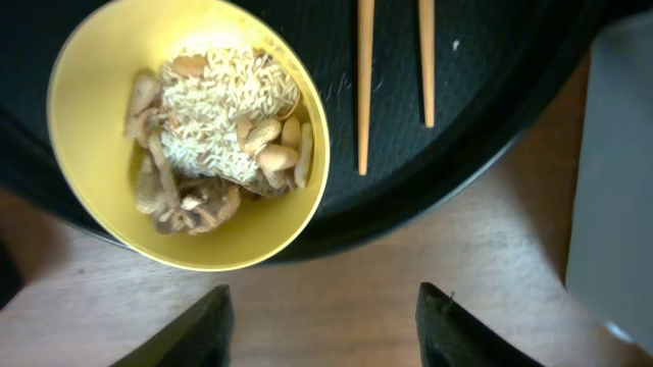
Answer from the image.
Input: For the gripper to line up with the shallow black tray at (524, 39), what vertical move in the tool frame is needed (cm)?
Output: Up by 6.6 centimeters.
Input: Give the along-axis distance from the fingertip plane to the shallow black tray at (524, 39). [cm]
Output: 10.2 centimeters.
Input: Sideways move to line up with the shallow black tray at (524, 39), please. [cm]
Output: Right by 9.6 centimeters.
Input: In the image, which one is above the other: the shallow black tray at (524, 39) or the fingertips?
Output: The shallow black tray at (524, 39).
